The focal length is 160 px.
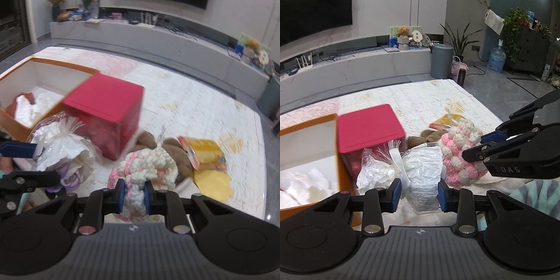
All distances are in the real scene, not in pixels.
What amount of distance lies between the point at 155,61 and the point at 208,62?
0.550m

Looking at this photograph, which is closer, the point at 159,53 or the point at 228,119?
the point at 228,119

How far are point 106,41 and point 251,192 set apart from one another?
206.5 cm

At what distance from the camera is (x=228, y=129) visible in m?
0.426

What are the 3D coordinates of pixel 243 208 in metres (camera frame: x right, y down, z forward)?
(0.231, 0.149, 0.280)

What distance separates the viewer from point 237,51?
1327 mm

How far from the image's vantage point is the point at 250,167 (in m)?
0.351

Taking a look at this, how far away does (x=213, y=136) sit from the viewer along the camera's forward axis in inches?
15.81

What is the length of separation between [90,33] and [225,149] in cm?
209.8

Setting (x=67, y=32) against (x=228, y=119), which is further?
(x=67, y=32)

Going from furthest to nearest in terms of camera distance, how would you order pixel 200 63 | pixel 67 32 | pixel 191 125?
pixel 67 32 > pixel 200 63 > pixel 191 125

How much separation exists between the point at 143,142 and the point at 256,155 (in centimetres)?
34.5

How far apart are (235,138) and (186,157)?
0.724 feet

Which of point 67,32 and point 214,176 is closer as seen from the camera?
point 214,176

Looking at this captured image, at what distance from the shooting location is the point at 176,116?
429 mm

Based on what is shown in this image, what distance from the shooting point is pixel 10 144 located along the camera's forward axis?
0.120 m

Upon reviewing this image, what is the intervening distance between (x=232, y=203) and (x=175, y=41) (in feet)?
5.262

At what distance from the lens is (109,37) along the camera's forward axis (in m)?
1.661

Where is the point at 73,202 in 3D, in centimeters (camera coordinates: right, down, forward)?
(-3.9, 3.6, 8.3)

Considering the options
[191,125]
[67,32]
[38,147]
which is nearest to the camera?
[38,147]

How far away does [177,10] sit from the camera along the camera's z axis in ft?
4.310

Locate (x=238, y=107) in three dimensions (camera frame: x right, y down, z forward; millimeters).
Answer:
(361, -120, 508)

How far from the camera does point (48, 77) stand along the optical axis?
41.1 cm
